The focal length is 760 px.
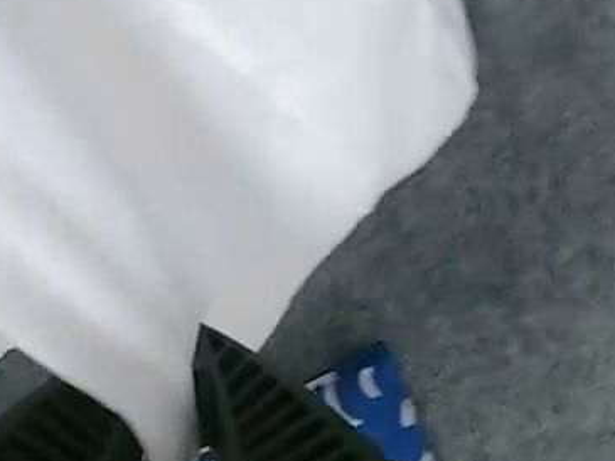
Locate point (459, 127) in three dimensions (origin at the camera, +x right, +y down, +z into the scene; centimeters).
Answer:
(5.2, -3.6, 26.9)

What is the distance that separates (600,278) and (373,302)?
3.81 inches

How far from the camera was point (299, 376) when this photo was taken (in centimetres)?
28.1

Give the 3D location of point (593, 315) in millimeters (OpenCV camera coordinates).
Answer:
(114, 34, 318)

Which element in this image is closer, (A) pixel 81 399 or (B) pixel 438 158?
(A) pixel 81 399

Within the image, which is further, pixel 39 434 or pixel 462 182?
pixel 462 182

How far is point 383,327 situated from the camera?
0.938 feet

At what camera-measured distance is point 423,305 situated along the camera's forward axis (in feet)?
0.95

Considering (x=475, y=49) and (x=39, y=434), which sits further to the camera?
(x=475, y=49)

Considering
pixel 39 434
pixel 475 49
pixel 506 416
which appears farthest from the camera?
pixel 506 416

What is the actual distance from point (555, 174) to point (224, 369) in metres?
0.20

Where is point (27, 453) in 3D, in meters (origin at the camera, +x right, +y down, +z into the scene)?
(-0.035, 0.028, 0.094)

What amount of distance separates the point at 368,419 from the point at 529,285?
8.4cm

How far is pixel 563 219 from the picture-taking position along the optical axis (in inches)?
11.68

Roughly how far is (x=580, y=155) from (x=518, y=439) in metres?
0.12

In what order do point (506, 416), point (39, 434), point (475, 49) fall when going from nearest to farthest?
point (39, 434)
point (475, 49)
point (506, 416)

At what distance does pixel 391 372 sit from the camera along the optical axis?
0.925ft

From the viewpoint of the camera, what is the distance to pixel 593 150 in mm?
291

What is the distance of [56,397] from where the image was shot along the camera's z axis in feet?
0.35

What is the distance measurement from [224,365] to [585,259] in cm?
22.2

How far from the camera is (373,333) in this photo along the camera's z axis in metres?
0.29

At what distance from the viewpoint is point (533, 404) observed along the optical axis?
0.32 m
